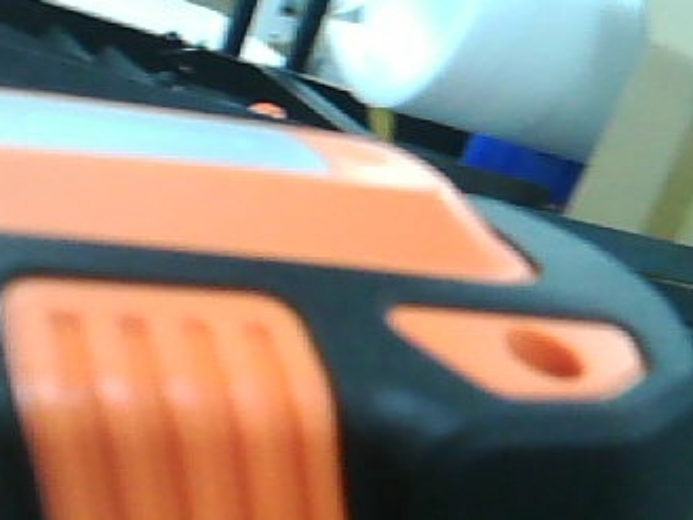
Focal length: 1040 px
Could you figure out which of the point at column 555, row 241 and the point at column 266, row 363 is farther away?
The point at column 555, row 241.

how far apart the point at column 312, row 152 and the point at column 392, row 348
2.9 cm.

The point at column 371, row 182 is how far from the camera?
8.2 cm.

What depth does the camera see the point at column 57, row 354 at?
5.6 cm.

